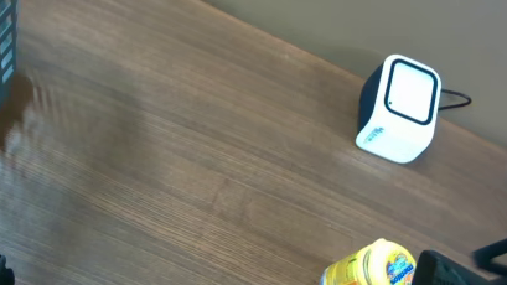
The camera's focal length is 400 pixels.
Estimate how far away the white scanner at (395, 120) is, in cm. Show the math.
Actual span ≈ 14.2 cm
Endpoints: (388, 159), (408, 58)
Span in the image = √((408 - 388)² + (159 - 58)²) = 103 px
Distance from the camera = focal length × actual span / span in the image = 400 × 14.2 / 103 = 55.1 cm
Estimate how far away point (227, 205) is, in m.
0.458
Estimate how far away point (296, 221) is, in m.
0.471
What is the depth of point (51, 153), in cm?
43.4
